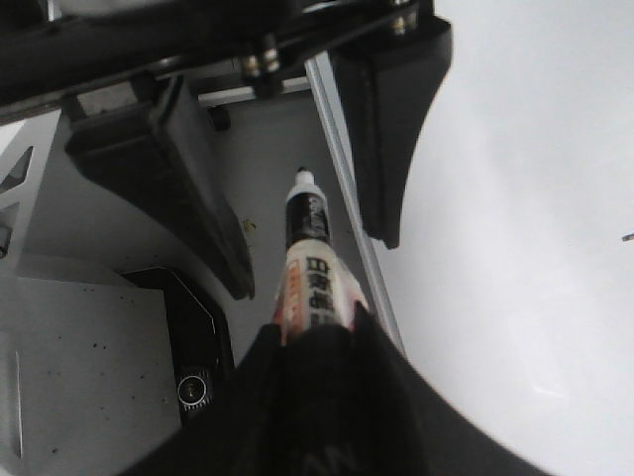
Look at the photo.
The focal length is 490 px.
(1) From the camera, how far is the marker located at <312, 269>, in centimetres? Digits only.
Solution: 13.6
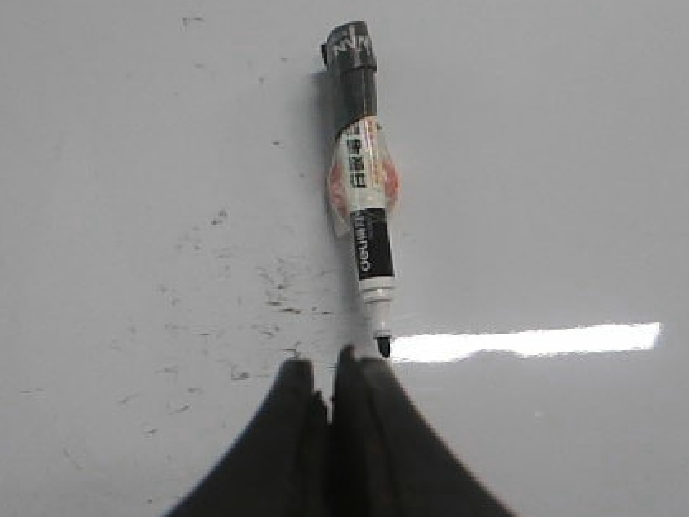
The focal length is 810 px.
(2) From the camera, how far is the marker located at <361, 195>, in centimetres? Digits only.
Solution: 32.0
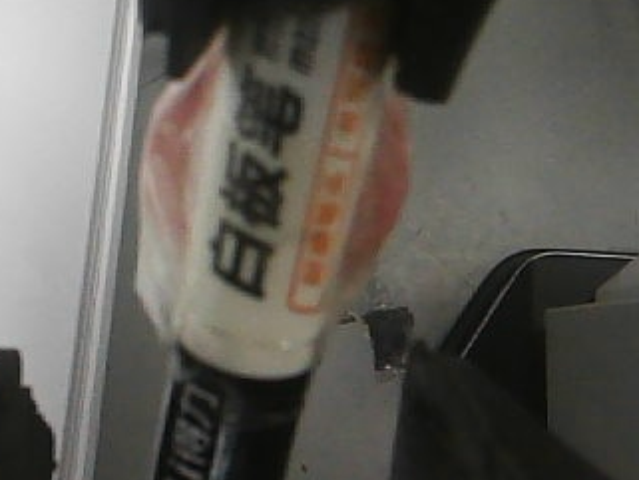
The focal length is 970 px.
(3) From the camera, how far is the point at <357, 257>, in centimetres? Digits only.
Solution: 10.2
